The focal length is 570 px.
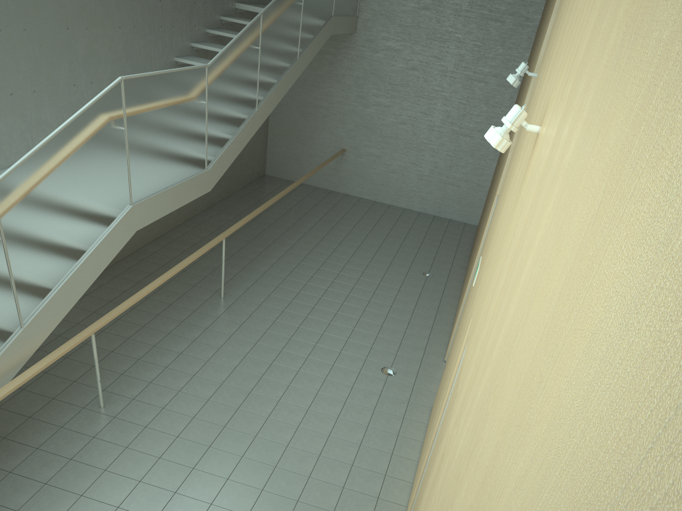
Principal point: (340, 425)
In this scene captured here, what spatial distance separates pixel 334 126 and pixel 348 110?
41cm

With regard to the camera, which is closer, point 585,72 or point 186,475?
point 585,72

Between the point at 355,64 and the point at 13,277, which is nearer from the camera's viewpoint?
the point at 13,277

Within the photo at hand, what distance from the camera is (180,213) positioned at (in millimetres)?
9171

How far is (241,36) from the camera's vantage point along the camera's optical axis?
6244mm

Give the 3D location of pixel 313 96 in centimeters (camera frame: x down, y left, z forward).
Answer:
(-647, 54, 1115)

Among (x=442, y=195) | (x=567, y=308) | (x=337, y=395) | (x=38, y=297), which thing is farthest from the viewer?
(x=442, y=195)

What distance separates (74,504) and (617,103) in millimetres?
4501

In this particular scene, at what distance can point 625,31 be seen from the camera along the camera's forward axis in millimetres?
1036

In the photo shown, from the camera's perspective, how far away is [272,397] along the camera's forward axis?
595cm

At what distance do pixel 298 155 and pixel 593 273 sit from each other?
12433 mm

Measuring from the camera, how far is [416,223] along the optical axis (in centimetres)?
1120

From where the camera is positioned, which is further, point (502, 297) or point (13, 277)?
point (13, 277)

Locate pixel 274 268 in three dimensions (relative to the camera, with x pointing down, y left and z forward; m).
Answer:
(-2.35, 1.00, 8.52)

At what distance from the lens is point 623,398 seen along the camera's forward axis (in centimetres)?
50

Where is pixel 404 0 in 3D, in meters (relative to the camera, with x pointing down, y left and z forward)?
(-7.43, -1.11, 9.91)

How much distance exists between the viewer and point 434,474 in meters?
2.68

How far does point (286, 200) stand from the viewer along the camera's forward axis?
1110 centimetres

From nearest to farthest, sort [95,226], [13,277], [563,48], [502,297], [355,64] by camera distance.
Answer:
[502,297] < [563,48] < [13,277] < [95,226] < [355,64]

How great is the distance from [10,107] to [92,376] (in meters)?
2.66

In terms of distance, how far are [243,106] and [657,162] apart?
7280 millimetres

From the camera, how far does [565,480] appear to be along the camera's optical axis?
1.97 ft

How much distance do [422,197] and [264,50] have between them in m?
5.46
